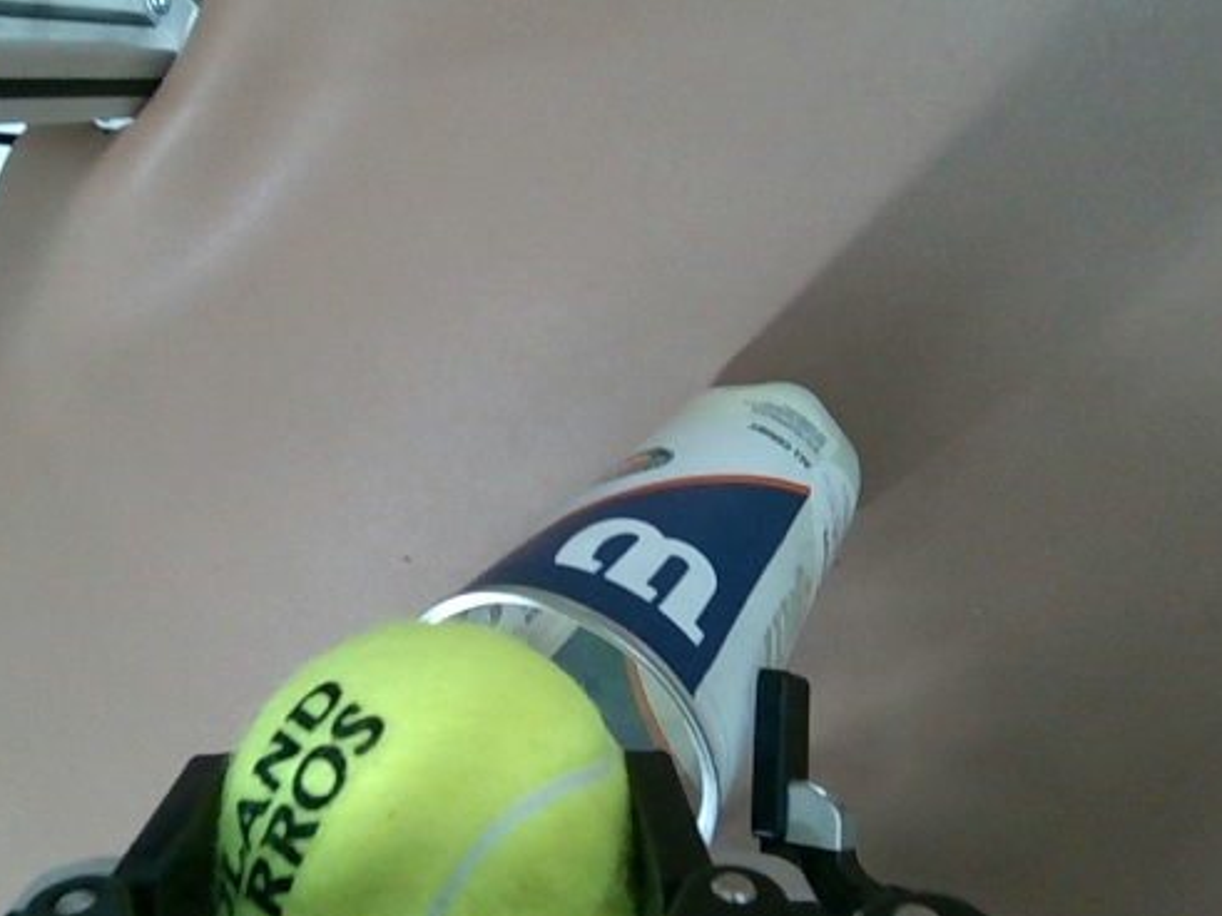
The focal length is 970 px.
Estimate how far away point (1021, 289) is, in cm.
32.2
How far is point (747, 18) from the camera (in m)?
0.328
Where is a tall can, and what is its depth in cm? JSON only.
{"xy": [673, 583], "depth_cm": 21.0}
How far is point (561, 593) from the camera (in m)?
0.196
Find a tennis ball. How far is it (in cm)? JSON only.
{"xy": [424, 872], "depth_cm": 12.1}
